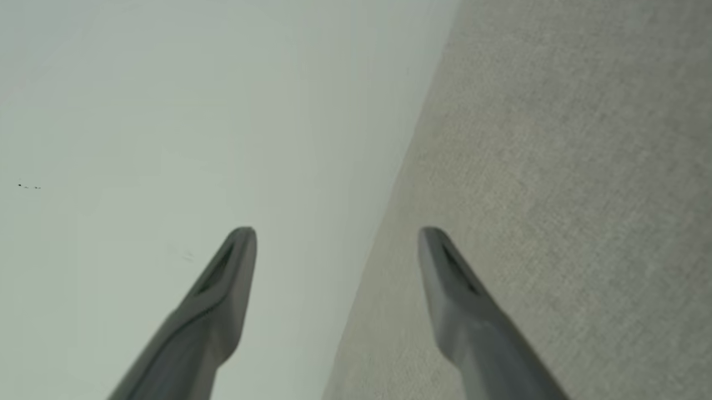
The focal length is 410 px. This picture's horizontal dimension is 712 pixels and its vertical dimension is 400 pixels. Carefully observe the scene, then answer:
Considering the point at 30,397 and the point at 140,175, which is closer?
the point at 140,175

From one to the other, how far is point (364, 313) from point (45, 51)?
1.788 ft

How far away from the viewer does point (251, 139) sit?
605 mm

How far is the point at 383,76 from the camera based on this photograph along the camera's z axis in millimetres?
581

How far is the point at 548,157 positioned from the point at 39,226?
2.493 feet

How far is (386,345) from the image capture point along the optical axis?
0.357 meters

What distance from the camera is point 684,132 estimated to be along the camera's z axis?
0.145 metres

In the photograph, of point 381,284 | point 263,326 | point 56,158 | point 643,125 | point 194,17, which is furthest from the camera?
point 263,326

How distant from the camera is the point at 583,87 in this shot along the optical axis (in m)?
0.194

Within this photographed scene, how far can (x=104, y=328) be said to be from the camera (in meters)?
0.750

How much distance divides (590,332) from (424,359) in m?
0.141

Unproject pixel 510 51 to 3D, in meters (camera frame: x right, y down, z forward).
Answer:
(0.096, -0.092, 0.260)

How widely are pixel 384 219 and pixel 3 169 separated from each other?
0.597 meters

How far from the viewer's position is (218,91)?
1.866 feet

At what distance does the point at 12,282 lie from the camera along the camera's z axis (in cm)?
68.3

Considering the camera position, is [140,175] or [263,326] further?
[263,326]

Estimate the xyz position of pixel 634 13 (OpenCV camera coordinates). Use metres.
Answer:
(0.115, -0.077, 0.174)

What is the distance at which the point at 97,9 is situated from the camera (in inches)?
19.96

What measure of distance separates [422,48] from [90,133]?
49.5cm

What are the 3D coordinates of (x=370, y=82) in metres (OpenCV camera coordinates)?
(0.020, -0.166, 0.584)

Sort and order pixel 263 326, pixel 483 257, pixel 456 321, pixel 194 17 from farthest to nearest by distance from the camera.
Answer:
pixel 263 326 → pixel 194 17 → pixel 483 257 → pixel 456 321

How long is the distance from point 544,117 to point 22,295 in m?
0.889

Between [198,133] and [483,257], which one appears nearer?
[483,257]
